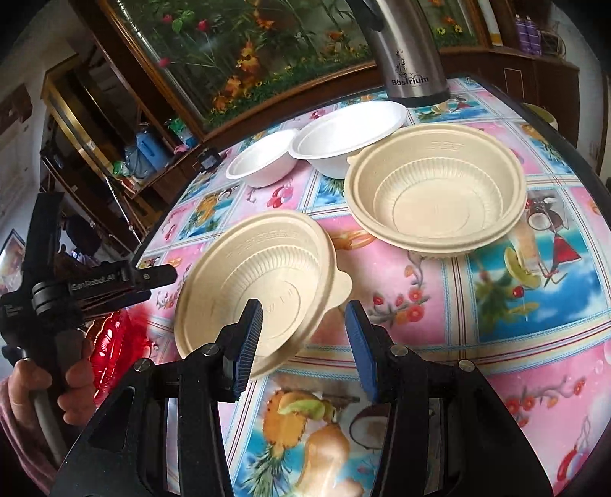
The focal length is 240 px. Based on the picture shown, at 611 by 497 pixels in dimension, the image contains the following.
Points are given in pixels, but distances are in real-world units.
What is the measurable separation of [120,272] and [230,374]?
0.116m

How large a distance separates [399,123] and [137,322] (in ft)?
1.465

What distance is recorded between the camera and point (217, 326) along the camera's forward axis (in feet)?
0.655

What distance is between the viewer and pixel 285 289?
20.5cm

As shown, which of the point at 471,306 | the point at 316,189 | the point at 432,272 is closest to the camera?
the point at 471,306

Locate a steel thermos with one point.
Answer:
(408, 57)

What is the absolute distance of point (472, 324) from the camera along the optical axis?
0.114 metres

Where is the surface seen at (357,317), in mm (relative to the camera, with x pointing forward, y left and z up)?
(102, -25, -31)

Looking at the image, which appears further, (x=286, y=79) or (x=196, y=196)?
(x=286, y=79)

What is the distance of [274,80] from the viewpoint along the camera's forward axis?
3.450 ft

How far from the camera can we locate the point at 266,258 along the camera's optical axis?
22.6 centimetres

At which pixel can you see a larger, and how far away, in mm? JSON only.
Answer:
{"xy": [351, 133], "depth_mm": 294}

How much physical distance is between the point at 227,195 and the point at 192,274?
0.237m

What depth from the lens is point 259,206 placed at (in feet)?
1.049

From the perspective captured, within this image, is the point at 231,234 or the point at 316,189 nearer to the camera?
the point at 231,234

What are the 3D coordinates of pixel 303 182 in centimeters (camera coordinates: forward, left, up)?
(30.6, -0.2, 9.0)

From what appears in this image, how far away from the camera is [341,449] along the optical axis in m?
0.102

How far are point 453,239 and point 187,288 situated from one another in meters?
0.213

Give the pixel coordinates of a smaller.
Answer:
(264,163)

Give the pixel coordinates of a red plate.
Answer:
(111, 348)

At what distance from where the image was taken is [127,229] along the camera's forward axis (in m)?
2.978
